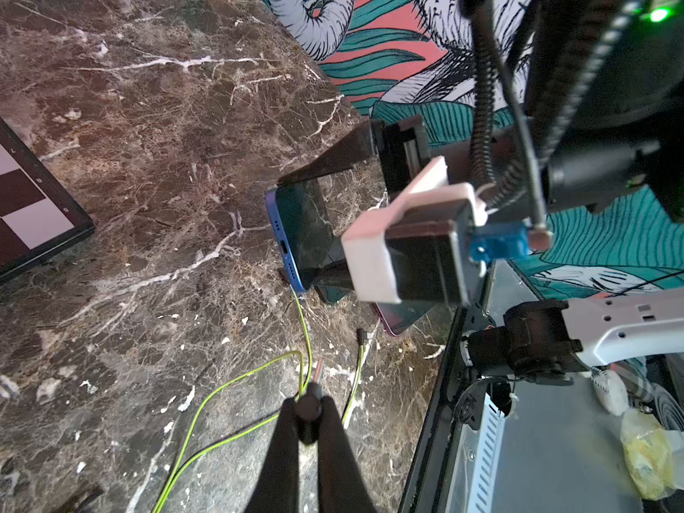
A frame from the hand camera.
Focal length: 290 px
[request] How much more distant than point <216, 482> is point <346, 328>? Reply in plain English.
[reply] About 0.139 m further away.
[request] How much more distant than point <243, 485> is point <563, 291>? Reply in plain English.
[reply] About 0.464 m further away.
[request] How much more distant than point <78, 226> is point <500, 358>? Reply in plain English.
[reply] About 0.218 m further away.
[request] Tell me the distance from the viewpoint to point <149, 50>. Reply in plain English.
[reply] That's 0.359 m.
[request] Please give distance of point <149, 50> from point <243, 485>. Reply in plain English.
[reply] Estimated: 0.500 m.
